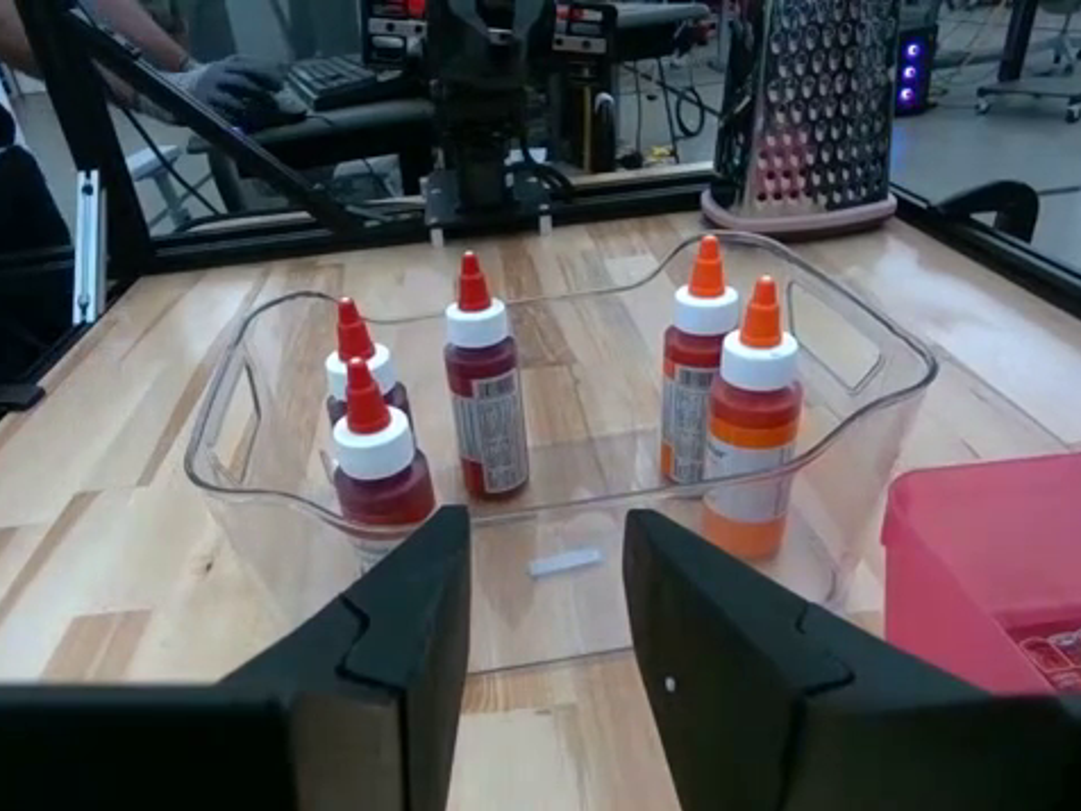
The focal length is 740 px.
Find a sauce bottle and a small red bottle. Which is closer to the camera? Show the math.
Sauce bottle: pixel (482, 353), depth ≈ 32.1 cm
Small red bottle: pixel (380, 480), depth ≈ 25.5 cm
Depths: 25.5 < 32.1
Answer: small red bottle
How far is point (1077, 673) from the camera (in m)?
0.242
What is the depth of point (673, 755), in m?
0.085
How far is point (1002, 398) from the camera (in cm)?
40.5
